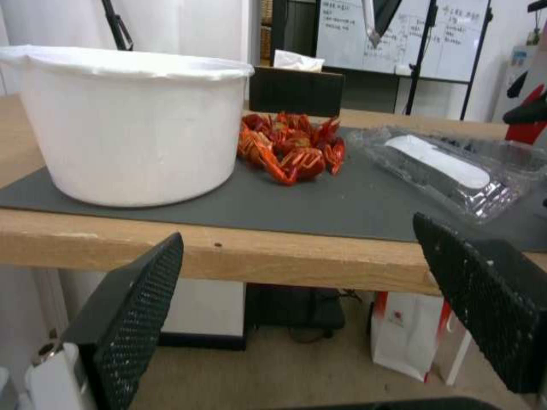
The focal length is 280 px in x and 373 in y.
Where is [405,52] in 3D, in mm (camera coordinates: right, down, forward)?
(1107, -978, 2313)

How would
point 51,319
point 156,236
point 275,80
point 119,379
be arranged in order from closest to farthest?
point 119,379
point 156,236
point 275,80
point 51,319

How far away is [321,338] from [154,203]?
3.614ft

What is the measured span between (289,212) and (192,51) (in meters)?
0.625

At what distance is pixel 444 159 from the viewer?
336 millimetres

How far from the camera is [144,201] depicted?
0.789 ft

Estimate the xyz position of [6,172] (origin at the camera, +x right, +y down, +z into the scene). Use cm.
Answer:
(-28.1, -2.7, 28.4)

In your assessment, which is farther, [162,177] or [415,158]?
[415,158]

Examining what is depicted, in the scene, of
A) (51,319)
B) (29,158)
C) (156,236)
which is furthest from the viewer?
(51,319)

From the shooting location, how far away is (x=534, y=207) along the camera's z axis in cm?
32.2

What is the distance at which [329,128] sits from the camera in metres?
0.413

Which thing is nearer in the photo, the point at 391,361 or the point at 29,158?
the point at 29,158

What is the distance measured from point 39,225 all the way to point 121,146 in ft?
0.259

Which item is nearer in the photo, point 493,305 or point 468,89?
point 493,305

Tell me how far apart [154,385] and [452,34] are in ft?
9.202

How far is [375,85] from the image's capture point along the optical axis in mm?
2645

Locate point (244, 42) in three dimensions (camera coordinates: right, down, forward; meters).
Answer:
(-0.079, -0.333, 0.744)

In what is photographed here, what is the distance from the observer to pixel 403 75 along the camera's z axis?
2.371 meters

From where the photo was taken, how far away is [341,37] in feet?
7.451

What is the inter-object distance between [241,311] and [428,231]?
3.391ft

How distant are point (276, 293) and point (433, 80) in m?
2.137

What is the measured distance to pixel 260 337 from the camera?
1181 mm

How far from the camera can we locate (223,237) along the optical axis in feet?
0.726
